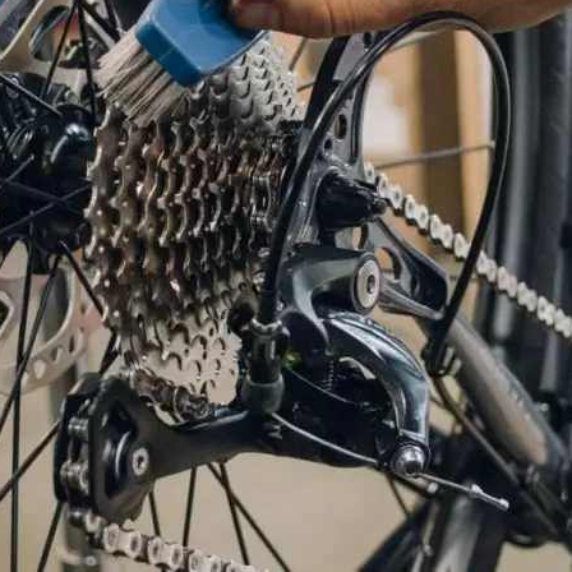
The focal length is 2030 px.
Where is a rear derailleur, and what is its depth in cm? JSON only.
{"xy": [309, 418], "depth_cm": 69.1}
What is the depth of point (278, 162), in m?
0.698
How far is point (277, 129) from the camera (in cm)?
70.2
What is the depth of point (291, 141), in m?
0.702
